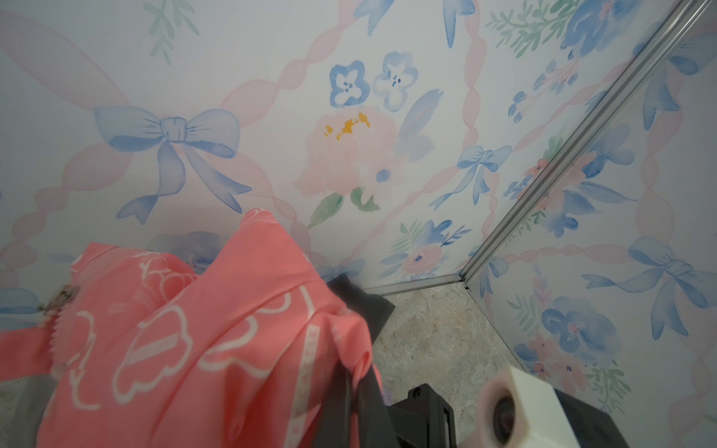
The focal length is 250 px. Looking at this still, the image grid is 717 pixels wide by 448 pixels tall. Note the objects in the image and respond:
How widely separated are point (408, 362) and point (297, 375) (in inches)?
22.34

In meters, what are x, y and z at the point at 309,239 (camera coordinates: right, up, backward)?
(-0.089, -0.020, -0.511)

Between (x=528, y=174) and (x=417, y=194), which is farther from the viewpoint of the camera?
(x=528, y=174)

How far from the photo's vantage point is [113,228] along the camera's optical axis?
350 millimetres

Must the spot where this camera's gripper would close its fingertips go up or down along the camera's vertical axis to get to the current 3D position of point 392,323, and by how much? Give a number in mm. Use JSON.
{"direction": "down", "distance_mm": 176}

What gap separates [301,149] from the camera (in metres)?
0.381

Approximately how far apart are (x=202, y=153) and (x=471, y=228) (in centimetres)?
67.0

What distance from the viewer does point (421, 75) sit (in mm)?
376

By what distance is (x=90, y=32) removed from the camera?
0.231 meters

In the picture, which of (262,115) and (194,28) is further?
(262,115)

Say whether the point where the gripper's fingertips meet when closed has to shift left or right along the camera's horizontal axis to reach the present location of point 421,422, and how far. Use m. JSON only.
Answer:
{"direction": "right", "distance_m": 0.042}

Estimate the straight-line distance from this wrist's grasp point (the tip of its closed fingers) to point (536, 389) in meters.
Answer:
0.083

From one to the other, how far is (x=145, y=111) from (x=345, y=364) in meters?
0.347

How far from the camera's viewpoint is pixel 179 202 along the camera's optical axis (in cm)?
36.2

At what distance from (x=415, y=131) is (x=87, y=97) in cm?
42.3

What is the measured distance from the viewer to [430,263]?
769 mm

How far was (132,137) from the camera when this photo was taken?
293mm

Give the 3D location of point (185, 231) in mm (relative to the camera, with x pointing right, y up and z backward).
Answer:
(-265, -4, -395)

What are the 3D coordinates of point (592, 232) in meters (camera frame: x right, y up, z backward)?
(0.564, -0.008, -0.588)

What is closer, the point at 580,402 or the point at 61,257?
the point at 580,402

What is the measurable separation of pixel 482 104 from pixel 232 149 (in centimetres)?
42.7

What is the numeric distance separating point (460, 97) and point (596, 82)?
33.5cm

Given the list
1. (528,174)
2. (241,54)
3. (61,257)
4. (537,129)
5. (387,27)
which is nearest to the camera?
(241,54)

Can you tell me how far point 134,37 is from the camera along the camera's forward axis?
0.797ft

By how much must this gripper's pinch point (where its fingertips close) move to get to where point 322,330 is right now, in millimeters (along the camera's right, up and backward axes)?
(-11, 15, 0)

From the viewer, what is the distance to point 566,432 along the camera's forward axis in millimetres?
92

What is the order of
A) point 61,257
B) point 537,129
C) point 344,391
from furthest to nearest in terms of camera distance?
point 537,129, point 61,257, point 344,391
